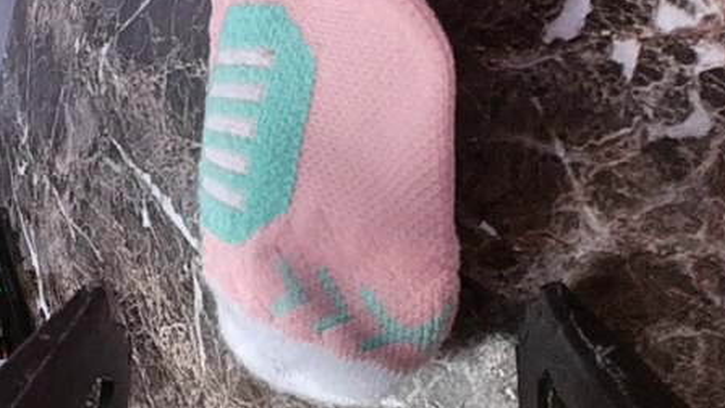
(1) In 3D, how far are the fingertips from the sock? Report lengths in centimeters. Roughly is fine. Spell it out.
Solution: three centimetres
